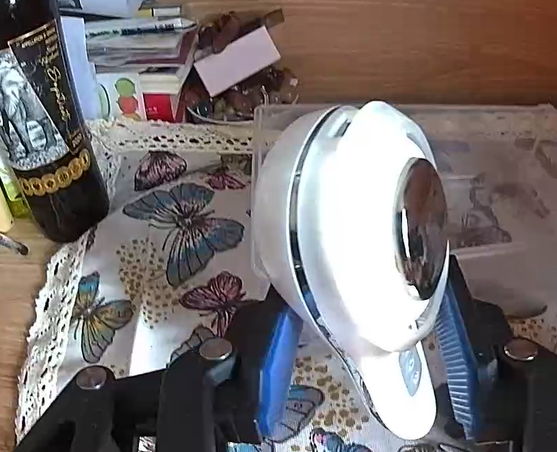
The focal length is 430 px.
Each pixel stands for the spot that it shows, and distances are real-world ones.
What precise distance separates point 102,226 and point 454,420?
26.8 centimetres

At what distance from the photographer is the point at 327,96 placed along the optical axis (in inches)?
17.84

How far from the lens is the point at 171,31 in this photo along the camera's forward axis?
29.8 centimetres

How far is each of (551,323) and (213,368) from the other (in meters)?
0.244

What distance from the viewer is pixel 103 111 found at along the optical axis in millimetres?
317

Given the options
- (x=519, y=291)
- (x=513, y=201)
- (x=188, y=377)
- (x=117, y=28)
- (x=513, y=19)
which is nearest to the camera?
(x=188, y=377)

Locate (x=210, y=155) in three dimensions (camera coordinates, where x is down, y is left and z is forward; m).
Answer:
(-0.058, 0.059, 0.355)

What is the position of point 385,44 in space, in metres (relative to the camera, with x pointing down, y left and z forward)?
(-0.194, -0.110, 0.417)

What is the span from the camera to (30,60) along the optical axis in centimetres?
22.2

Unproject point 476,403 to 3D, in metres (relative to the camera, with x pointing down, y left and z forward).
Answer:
(0.034, -0.034, 0.068)

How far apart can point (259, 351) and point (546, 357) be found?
57 millimetres

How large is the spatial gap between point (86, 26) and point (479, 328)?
34.5cm

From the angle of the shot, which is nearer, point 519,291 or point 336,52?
point 519,291

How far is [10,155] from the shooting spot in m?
0.257

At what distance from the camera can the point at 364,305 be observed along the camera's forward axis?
8.6cm

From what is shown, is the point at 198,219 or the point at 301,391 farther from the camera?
the point at 198,219

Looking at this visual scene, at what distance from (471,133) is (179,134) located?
289mm

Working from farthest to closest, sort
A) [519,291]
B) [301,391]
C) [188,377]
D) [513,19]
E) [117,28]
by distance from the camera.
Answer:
[513,19] → [117,28] → [519,291] → [301,391] → [188,377]

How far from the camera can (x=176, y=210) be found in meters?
0.317

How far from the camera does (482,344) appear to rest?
0.253ft

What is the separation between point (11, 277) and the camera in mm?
289

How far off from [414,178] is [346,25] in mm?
367

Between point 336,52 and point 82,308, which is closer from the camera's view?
point 82,308
